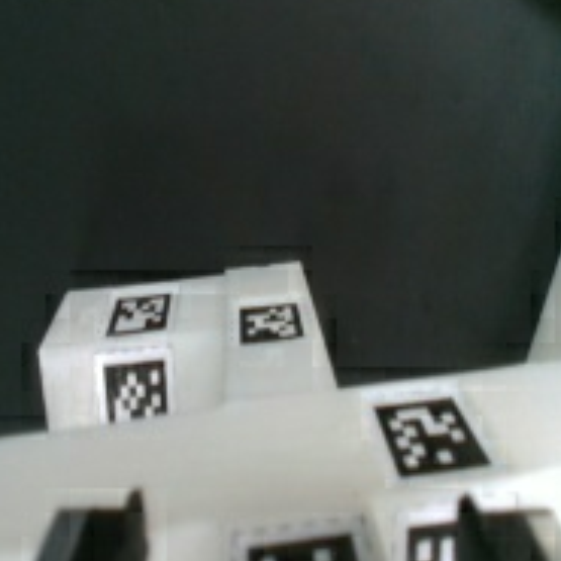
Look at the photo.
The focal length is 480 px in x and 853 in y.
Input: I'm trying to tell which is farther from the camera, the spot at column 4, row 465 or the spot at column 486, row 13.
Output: spot at column 486, row 13
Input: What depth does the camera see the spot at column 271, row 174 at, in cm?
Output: 18.2
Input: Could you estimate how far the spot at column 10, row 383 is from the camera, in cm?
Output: 18.7
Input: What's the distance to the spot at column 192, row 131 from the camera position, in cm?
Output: 17.7
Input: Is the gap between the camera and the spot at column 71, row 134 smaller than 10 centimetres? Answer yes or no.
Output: no
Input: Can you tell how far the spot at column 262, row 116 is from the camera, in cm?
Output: 17.9
